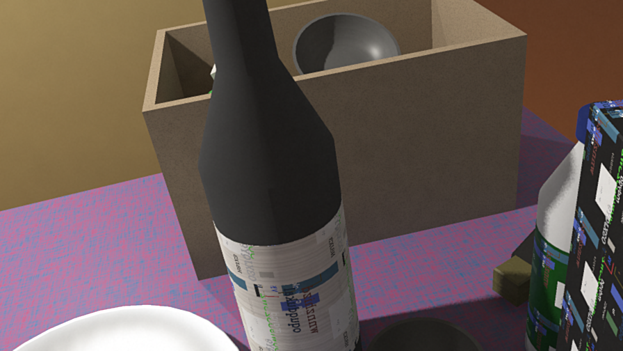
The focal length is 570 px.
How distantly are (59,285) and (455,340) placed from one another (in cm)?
36.3

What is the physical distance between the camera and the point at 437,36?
2.024 ft

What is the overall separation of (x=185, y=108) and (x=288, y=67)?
8.73 inches

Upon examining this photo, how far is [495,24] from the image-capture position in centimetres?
47.2

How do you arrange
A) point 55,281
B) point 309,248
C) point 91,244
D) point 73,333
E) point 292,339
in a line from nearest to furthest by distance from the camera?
1. point 309,248
2. point 292,339
3. point 73,333
4. point 55,281
5. point 91,244

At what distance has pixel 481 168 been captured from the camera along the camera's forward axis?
1.643 ft

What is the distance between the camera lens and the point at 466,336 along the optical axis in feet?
1.276

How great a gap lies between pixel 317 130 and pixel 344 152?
175mm

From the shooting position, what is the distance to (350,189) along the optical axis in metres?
0.488

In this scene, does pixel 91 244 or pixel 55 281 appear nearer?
pixel 55 281

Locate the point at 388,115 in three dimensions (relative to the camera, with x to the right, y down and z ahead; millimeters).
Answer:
(62, -48, 457)

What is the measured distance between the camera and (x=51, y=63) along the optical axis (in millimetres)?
813

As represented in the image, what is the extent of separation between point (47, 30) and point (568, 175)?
72.3cm

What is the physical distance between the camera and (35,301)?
519 millimetres

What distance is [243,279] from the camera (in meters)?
0.324

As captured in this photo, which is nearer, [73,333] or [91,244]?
[73,333]

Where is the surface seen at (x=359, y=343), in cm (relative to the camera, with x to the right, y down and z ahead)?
(3.2, 11.3, 38.4)

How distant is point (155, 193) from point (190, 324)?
9.35 inches

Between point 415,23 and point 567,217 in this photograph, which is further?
point 415,23

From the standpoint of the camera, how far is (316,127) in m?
0.295

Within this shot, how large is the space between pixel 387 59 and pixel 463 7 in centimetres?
14.1

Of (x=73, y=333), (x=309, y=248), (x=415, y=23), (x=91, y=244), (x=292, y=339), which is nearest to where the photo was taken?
(x=309, y=248)

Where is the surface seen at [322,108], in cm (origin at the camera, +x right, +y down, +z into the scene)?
(0.8, -5.2, 44.4)
